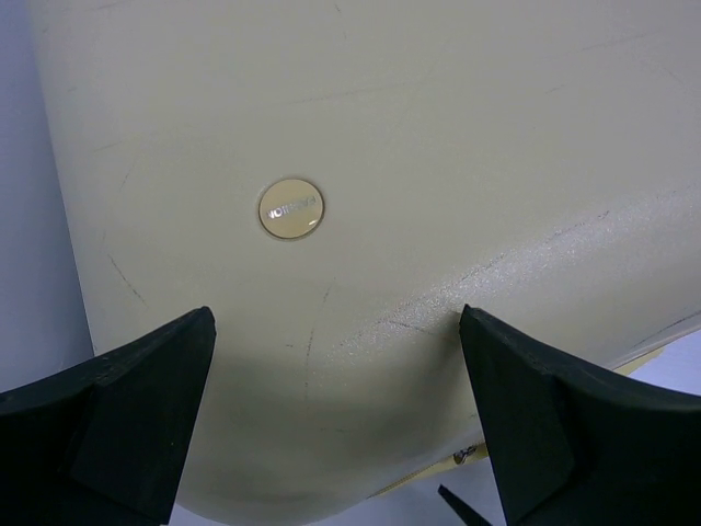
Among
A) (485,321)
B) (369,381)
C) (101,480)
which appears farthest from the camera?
(369,381)

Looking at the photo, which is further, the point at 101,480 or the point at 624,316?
the point at 624,316

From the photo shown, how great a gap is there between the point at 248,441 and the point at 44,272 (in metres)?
0.354

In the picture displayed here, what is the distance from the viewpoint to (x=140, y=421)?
97mm

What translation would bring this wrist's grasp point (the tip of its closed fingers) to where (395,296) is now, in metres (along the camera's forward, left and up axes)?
(0.011, -0.022, 0.007)

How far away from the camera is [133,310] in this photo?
167 millimetres

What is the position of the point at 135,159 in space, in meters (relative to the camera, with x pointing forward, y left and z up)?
(0.185, 0.098, 0.047)

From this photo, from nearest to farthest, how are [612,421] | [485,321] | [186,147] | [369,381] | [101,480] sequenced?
[612,421], [101,480], [485,321], [369,381], [186,147]

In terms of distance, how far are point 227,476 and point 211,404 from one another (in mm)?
28

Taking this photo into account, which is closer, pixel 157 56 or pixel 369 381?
pixel 369 381

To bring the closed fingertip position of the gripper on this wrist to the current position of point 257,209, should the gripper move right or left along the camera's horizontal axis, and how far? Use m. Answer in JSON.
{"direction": "left", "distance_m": 0.034}

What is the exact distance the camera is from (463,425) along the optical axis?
0.160m

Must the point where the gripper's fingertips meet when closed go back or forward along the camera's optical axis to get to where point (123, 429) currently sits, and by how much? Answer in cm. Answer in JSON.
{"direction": "back", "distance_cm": 5.9}

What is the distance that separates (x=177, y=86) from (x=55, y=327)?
1.085 ft

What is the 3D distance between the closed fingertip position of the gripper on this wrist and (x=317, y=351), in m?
0.016

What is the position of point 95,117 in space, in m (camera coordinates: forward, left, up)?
(0.195, 0.122, 0.070)

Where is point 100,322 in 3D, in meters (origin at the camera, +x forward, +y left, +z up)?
(0.173, 0.106, -0.023)

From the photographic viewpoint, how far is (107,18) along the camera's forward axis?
8.45 inches

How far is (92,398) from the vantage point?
0.080m

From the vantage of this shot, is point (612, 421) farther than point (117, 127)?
No

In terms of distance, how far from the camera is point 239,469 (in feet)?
0.517

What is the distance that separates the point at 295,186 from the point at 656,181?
0.148m

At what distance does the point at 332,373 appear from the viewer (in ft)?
0.506

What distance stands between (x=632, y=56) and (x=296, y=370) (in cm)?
20.7

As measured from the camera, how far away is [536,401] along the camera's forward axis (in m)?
0.088

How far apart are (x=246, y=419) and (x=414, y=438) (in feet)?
0.207

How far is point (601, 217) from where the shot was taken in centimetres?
16.6
